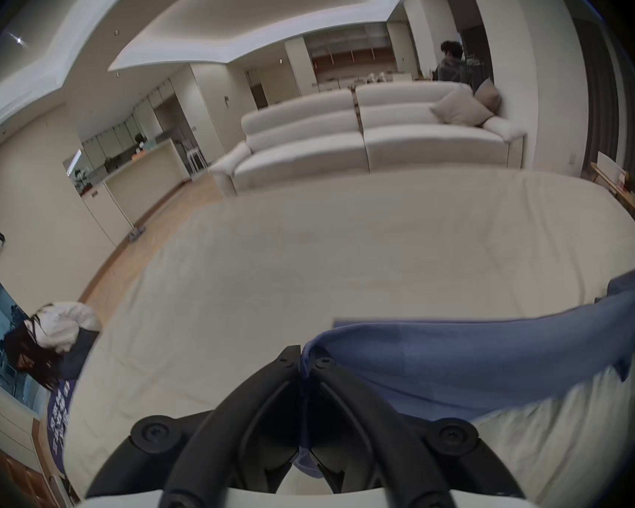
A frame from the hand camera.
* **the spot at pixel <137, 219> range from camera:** 241.1cm.
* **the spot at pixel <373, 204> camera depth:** 46.9cm.
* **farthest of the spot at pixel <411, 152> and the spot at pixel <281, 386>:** The spot at pixel <411, 152>.
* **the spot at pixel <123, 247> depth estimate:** 203.5cm.
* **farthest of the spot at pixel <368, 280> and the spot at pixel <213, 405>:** The spot at pixel <368, 280>.
